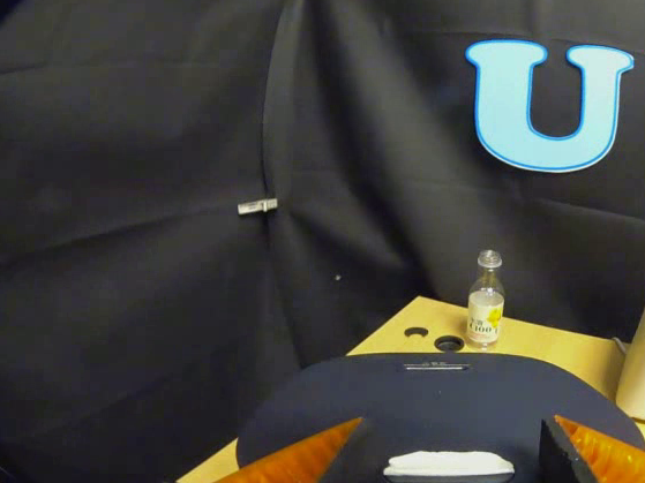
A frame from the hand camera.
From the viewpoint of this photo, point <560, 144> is 22.0 inches away.
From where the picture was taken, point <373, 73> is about 29.9 inches away.
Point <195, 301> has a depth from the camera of 33.1 inches.
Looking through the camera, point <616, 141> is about 19.1 inches away.
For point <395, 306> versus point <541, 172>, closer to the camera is point <541, 172>.
